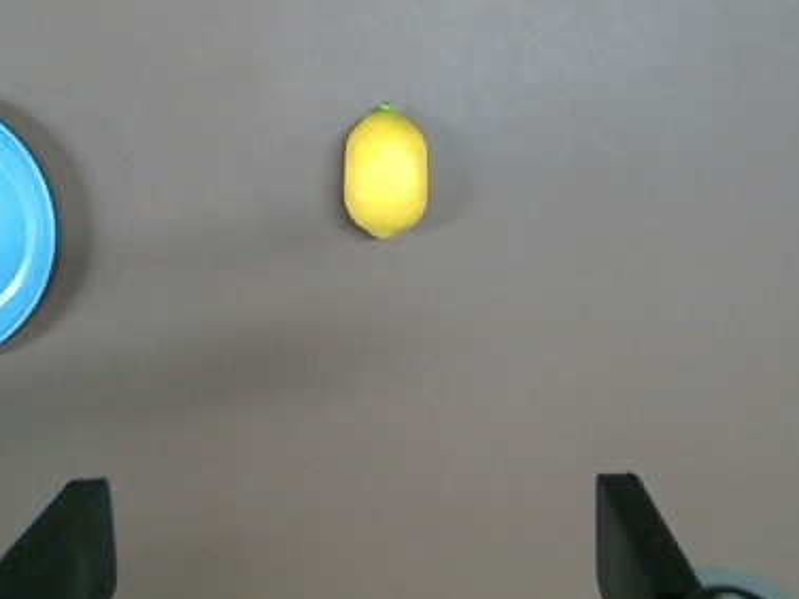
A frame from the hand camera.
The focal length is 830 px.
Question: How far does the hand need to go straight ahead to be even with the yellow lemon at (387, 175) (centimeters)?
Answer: 39.3 centimeters.

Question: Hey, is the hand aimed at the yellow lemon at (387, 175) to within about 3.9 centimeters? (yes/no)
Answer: Yes.

